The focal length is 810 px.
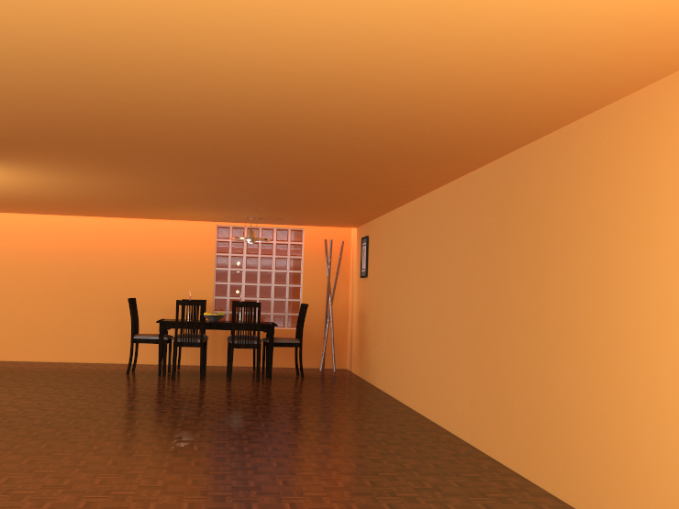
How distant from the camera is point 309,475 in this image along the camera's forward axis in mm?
4012

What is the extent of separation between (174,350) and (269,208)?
1762 mm

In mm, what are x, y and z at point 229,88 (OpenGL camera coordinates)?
(-446, 675, -3293)

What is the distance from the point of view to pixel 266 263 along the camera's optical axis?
10.00 meters

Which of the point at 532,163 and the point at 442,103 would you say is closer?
the point at 442,103

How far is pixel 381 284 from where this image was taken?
8.09m

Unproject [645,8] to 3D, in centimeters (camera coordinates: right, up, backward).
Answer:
(85, 69, -229)

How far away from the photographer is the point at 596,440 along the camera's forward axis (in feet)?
11.1

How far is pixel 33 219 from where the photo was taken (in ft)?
31.5

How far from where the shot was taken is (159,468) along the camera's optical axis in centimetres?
404

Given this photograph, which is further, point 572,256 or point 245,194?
point 245,194

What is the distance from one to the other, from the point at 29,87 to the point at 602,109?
2.40 metres

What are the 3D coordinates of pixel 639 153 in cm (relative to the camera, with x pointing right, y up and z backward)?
(114, 39, -314)

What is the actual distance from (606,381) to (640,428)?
1.00 feet

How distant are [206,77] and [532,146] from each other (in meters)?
1.87

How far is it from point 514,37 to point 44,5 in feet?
4.70

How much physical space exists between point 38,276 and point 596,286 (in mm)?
7710

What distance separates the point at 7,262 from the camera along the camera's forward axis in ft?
31.3

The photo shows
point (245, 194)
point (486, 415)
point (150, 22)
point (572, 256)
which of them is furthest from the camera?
point (245, 194)

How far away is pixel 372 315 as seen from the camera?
852 centimetres

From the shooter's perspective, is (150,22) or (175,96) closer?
(150,22)

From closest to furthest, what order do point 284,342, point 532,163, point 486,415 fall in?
1. point 532,163
2. point 486,415
3. point 284,342

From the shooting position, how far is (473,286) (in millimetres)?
5112
